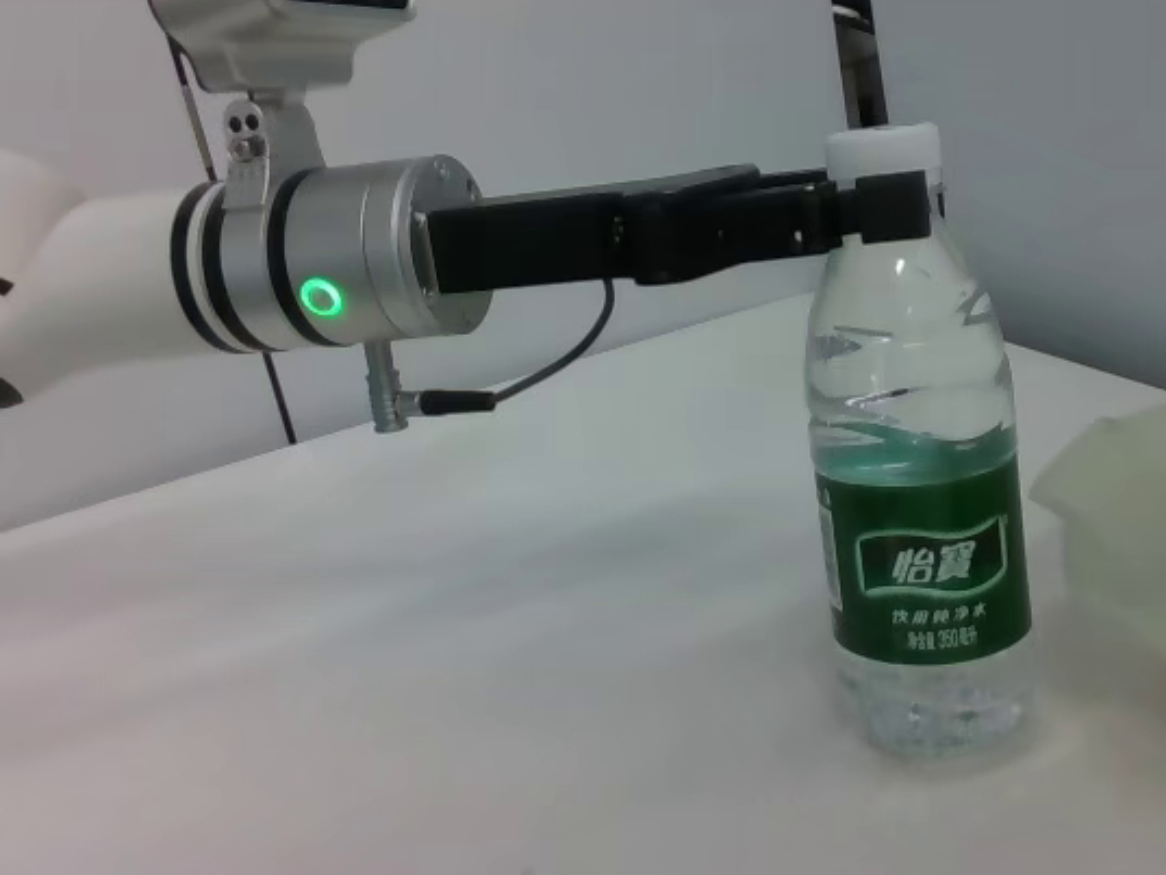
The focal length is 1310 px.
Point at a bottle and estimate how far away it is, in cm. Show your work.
Position in the image: (908, 381)
Edges: (887, 130), (939, 755)
Apparent size = sqrt((939 - 887)**2 + (755 - 130)**2) = 627 px
Actual size ~ 18.3 cm
Distance from the camera = focal length * actual size / apparent size = 1310 * 18.3 / 627 = 38.2 cm
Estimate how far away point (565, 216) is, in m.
0.379
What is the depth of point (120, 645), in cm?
56.2
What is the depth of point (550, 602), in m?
0.533
